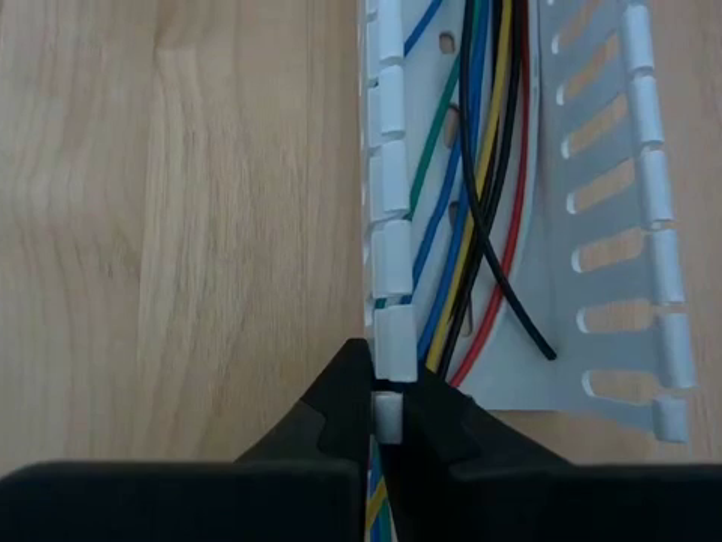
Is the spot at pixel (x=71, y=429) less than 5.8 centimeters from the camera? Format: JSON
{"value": false}
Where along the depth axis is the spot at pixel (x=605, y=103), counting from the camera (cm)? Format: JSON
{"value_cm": 11.8}
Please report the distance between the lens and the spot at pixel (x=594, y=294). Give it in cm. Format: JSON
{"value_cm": 11.9}
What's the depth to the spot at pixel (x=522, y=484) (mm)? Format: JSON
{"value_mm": 43}
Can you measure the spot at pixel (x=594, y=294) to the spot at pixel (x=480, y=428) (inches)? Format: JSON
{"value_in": 2.6}
